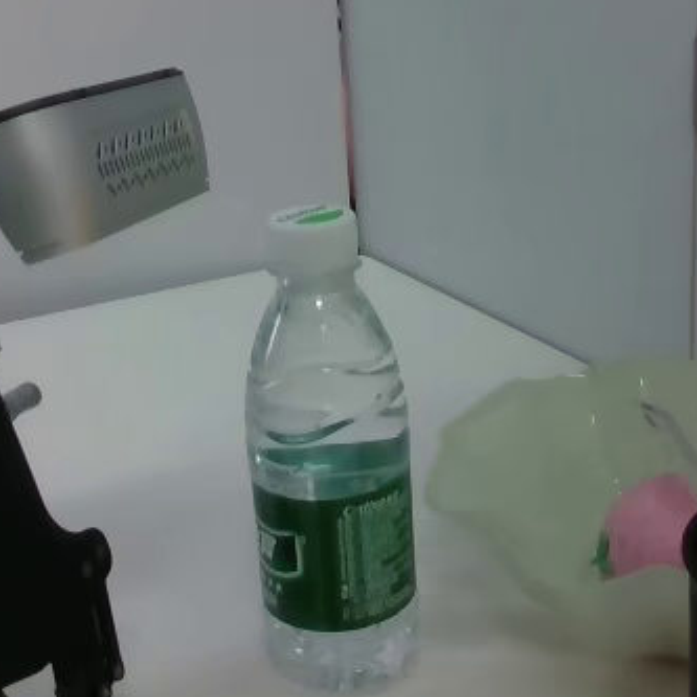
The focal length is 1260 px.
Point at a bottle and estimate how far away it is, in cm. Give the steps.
Location: (327, 413)
Endpoints: (316, 208), (340, 689)
Apparent span = sqrt((340 - 316)^2 + (689 - 208)^2) = 482 px
True span ≈ 18.0 cm
Distance from the camera = focal length * true span / apparent span = 1260 * 18.0 / 482 = 47.1 cm
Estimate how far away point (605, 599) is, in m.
0.438
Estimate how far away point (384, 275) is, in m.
0.948
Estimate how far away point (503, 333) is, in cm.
81.7
